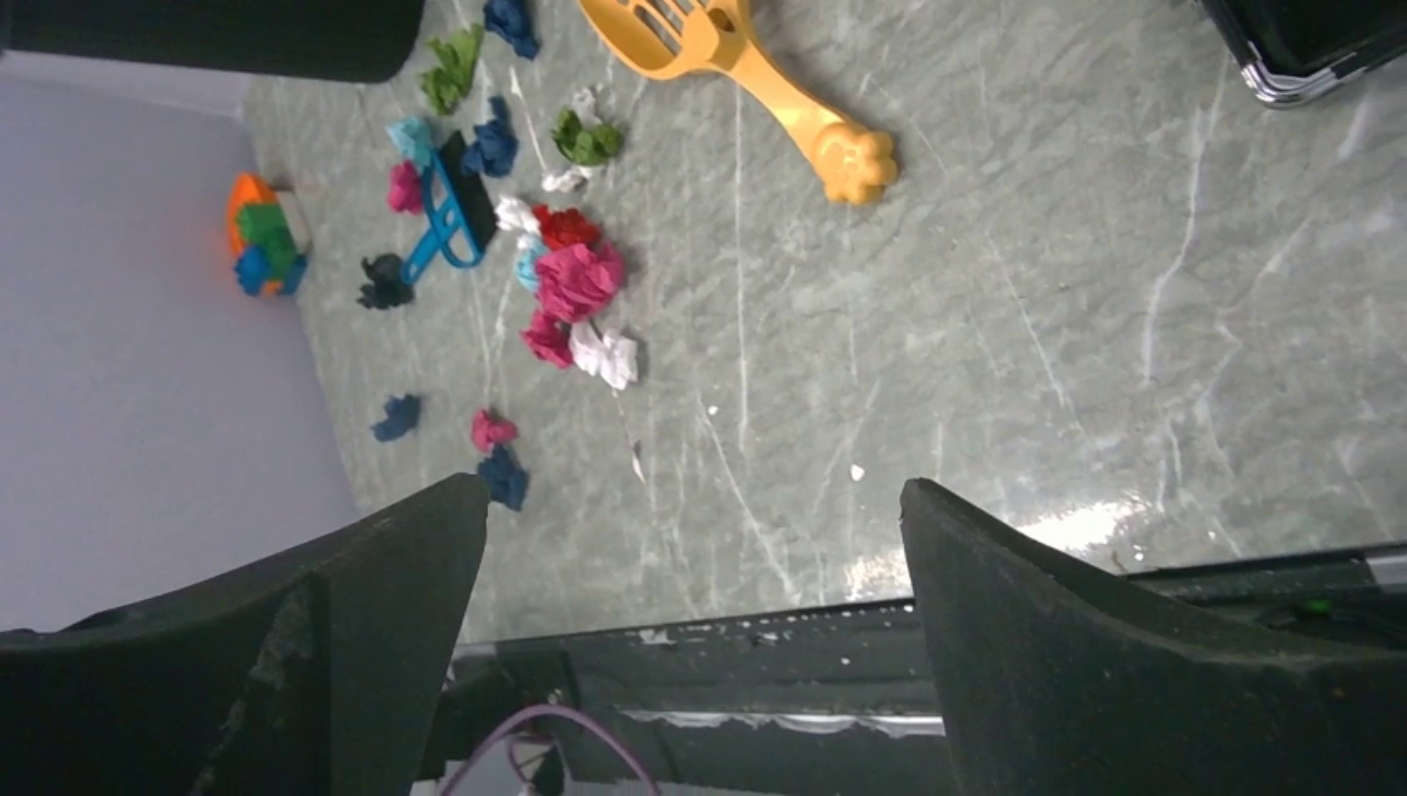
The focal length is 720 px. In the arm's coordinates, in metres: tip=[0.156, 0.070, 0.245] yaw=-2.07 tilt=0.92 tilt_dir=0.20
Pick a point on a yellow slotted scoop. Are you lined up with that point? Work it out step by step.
Yellow slotted scoop: at (710, 45)
Going straight down, the gripper lands at: (1050, 349)
Offset right in the image ≈ -0.164 m
Offset up in the image ≈ 0.146 m
Image right, in the arm's axes = (cos(yaw), sin(yaw)) = (cos(-2.07), sin(-2.07)) = (-0.479, -0.878)
Image up, in the arm's axes = (-sin(yaw), cos(yaw)) = (0.878, -0.479)
Move = offset right × image right + offset up × image up = -0.164 × (-0.479, -0.878) + 0.146 × (0.878, -0.479) = (0.207, 0.074) m
New position = tip + move = (0.156, 0.070) + (0.207, 0.074) = (0.363, 0.144) m
Distance to move = √(0.207² + 0.074²) = 0.220 m
Lined up (within 0.02 m)? 0.220 ≥ 0.02, so no
